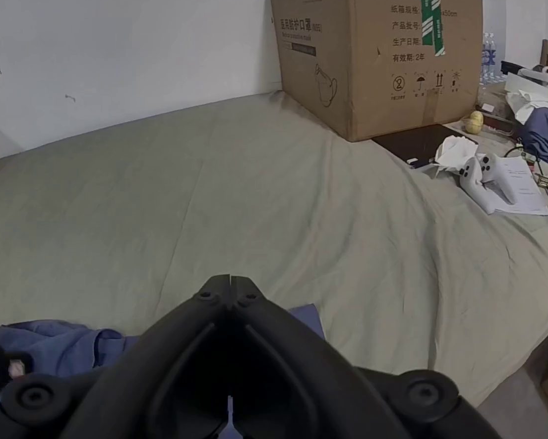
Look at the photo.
Please tell me the depth of the point at (451, 189) as seen from the camera.
(a) 51 cm (b) 241 cm (c) 111 cm

(a) 51 cm

How far off is the point at (22, 135) from whoever took this picture?
(a) 155 cm (b) 268 cm (c) 463 cm (d) 90 cm

(d) 90 cm

How far is the point at (428, 117) from where the picture was taken?
(a) 37 cm (b) 73 cm

(b) 73 cm

In this picture, how far from the camera is the point at (110, 117)?
(a) 100 cm (b) 69 cm

(a) 100 cm

